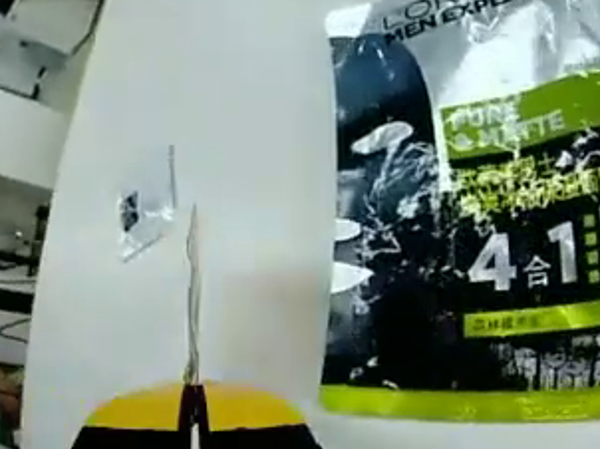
Based on this photo, what's the distance between the surface at (295, 175) and the surface at (167, 316)? Report lengths in millimeters.
Answer:
103 mm
Is the surface at (32, 167) or the surface at (18, 10) the nearer one?
Answer:
the surface at (32, 167)
Which one is closer up, the surface at (66, 338) or the surface at (167, 316)?
Answer:
the surface at (167, 316)
Using depth, how far is the surface at (66, 338) from the surface at (539, 118)? Report lengths in millimeters.
Answer:
337 mm
depth of the surface at (539, 118)
Report lengths in millimeters.
Answer:
112 mm
Where along the depth axis is the surface at (118, 56), counting from the camera? Report lengths in millimeters.
Answer:
359 mm
